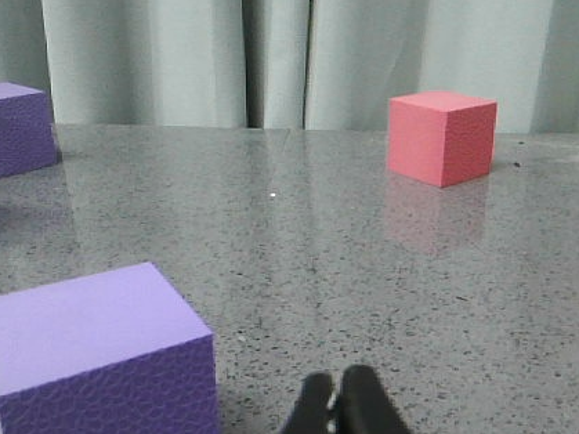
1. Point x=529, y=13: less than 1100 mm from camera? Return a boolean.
true
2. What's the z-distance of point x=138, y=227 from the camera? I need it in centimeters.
Approximately 45.1 cm.
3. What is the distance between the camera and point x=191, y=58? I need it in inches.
The camera is 27.0 in from point x=191, y=58.
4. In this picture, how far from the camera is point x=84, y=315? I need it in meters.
Somewhere near 0.221 m.
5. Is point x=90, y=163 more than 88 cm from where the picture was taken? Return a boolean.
false
